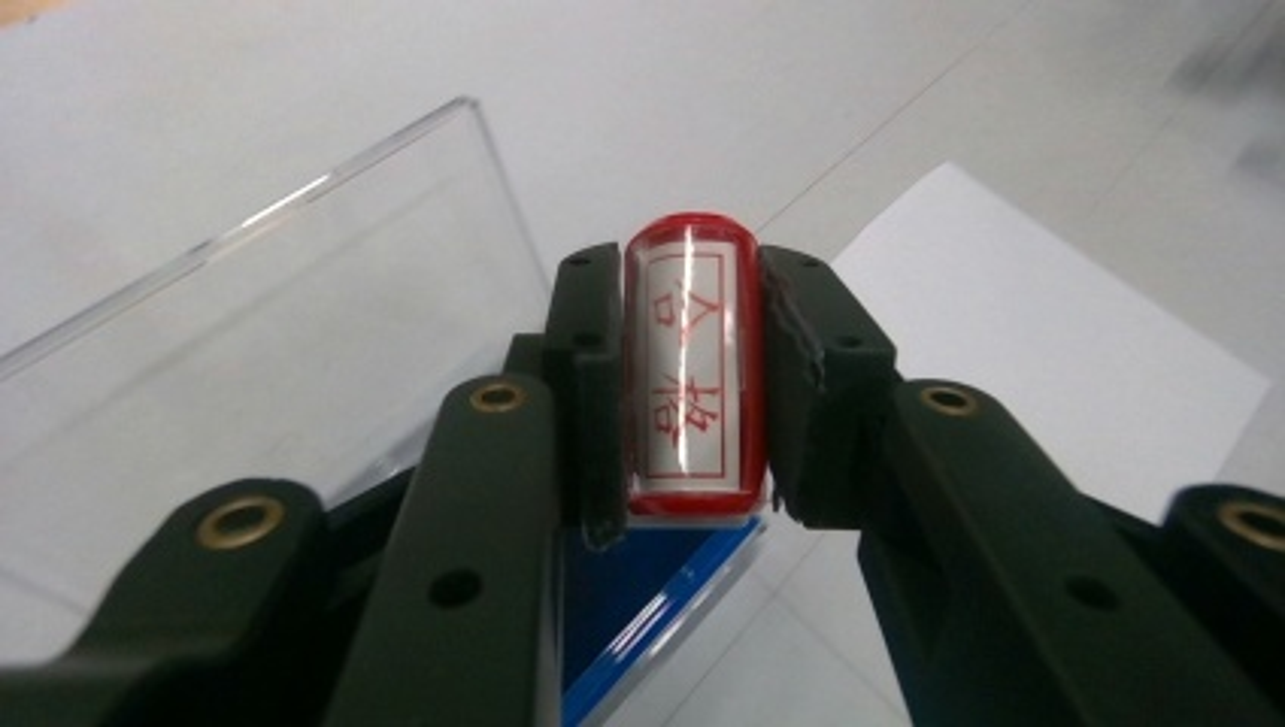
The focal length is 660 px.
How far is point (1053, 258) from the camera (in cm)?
26.6
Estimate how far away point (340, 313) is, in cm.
23.1
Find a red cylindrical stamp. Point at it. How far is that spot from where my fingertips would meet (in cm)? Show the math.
Where the fingertips would meet: at (671, 335), depth ≈ 10.8 cm
Red cylindrical stamp: at (692, 325), depth ≈ 10.2 cm
Forward = object depth − fingertip depth = 10.2 − 10.8 = -0.6 cm
Right of the fingertips ≈ 0.3 cm
Down from the fingertips ≈ -0.1 cm
Total distance = √(forward² + right² + down²) = √((-0.6)² + 0.3² + (-0.1)²) = 0.7 cm
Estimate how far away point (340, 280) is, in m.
0.237
